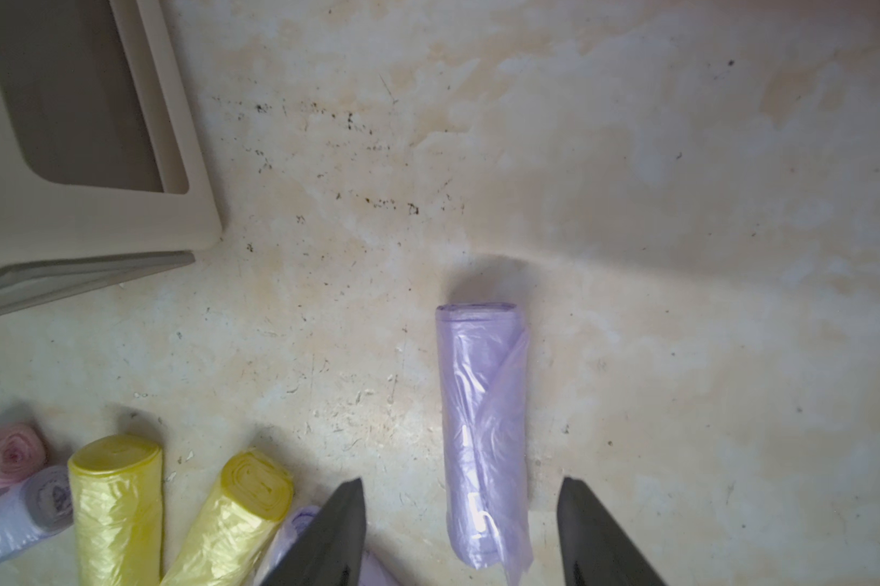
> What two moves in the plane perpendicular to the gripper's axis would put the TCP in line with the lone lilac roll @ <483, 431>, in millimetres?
right: 6 millimetres, down: 26 millimetres
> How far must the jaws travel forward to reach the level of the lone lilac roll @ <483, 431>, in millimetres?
42 millimetres
